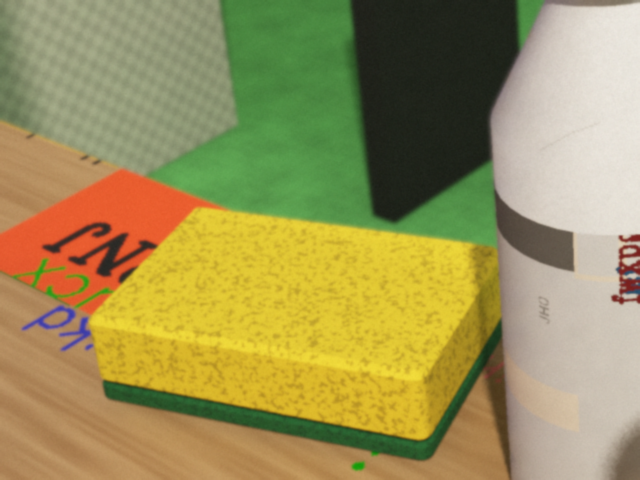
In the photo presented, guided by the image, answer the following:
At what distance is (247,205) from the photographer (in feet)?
5.971

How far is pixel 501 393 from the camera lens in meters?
0.430

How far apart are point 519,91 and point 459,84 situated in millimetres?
1434

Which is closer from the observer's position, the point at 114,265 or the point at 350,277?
the point at 350,277

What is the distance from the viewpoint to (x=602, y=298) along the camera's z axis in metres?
0.333

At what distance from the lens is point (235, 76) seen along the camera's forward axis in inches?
84.44

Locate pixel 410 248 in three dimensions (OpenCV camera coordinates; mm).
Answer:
(26, 2, 446)

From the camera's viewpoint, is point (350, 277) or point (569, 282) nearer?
point (569, 282)

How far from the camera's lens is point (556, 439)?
1.180ft

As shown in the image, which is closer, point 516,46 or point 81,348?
point 81,348

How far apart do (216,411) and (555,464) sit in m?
0.108

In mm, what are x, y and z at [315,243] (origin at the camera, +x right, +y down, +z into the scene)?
(-1, 1, 455)

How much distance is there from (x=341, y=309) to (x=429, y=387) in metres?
0.038

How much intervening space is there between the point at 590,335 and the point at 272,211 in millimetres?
1468

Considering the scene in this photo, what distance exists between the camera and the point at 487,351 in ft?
1.445

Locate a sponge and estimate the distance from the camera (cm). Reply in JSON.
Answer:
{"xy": [304, 330], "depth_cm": 41.6}

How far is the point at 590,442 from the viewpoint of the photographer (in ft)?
1.162

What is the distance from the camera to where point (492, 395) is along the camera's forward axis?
1.409 ft
